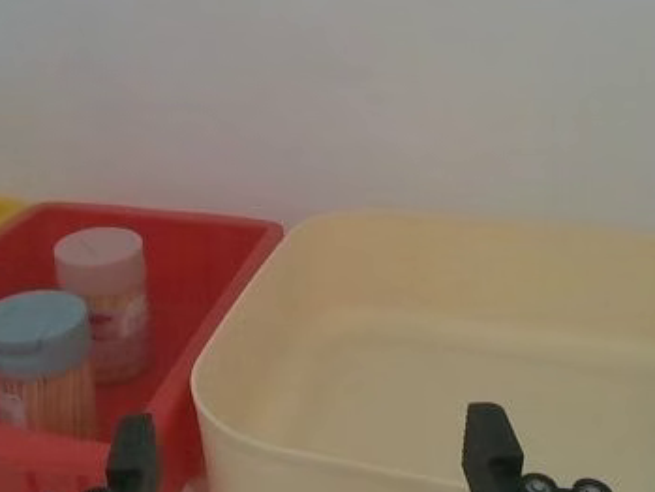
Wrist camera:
The range from the camera to point [539, 295] is 0.479 m.
Measured from the camera, point [45, 310] is 0.347 m away.
Looking at point [44, 461] and point [321, 72], the one further back is point [321, 72].
Point [624, 233] sits 0.466 m from the camera.
Point [595, 393] sits 0.436 m from the camera.
Point [321, 72] and point [45, 310] are 0.256 m apart.
The estimated depth of point [419, 468] from the camera is 0.382 m.
